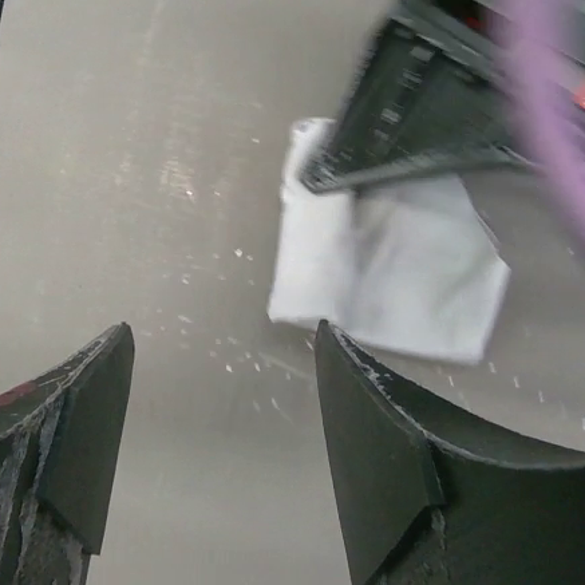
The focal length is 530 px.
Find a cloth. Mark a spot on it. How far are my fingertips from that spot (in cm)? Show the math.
Where the fingertips would meet: at (223, 339), depth ≈ 14.9 cm
Cloth: at (399, 264), depth ≈ 26.0 cm
Ahead = object depth - fingertip depth = 26.0 - 14.9 = 11.1 cm
Right of the fingertips ≈ 8.4 cm
Down from the fingertips ≈ -2.2 cm
Distance = √(ahead² + right² + down²) = √(11.1² + 8.4² + (-2.2)²) = 14.1 cm
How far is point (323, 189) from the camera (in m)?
0.233
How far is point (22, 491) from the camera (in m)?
0.070
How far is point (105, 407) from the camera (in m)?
0.116
